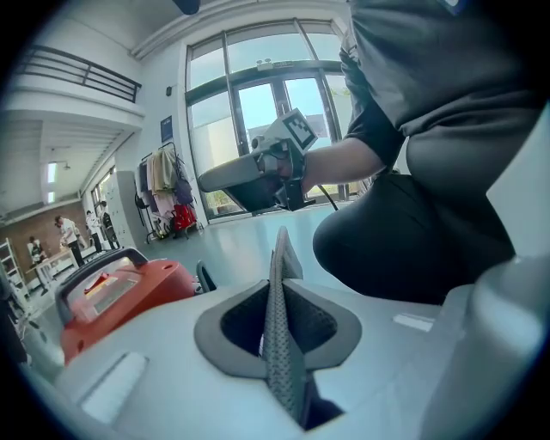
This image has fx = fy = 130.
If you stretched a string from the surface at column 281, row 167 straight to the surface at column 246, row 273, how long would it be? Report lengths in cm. approximately 85.3 cm
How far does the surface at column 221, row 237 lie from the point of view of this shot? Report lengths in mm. approximately 1578 mm
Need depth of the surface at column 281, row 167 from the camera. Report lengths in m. approximately 0.193 m
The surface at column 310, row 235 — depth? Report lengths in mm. approximately 1261 mm
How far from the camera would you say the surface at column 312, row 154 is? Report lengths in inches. approximately 8.9 in
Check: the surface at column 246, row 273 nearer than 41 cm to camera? no
